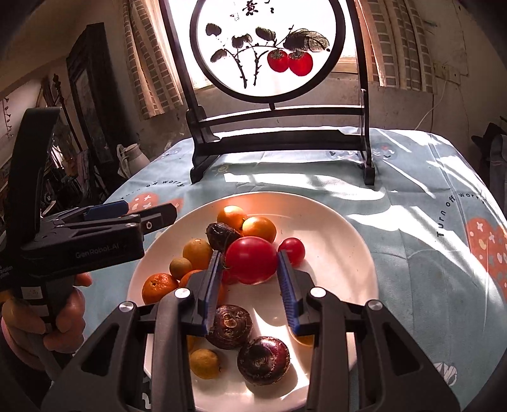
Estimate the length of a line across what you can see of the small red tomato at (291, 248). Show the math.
Actual size ≈ 2.8 cm
Edge pixels: (283, 240), (303, 260)
Apparent size = √((303 − 283)² + (260 − 240)²) = 28 px
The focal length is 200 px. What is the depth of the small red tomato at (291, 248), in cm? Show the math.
Distance = focal length × actual size ÷ apparent size = 200 × 2.8 ÷ 28 = 20.0 cm
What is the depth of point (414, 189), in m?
0.227
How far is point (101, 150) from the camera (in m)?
1.278
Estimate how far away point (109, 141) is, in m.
1.166
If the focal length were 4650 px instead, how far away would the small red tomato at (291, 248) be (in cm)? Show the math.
Distance = focal length × actual size ÷ apparent size = 4650 × 2.8 ÷ 28 = 465.0 cm
